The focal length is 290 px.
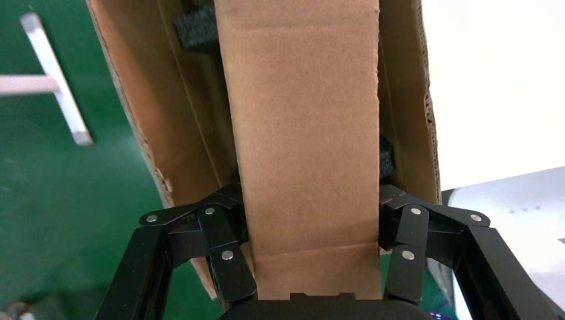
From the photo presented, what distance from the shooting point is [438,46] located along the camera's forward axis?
39.2 centimetres

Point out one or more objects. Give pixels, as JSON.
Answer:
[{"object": "small box", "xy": [306, 133]}]
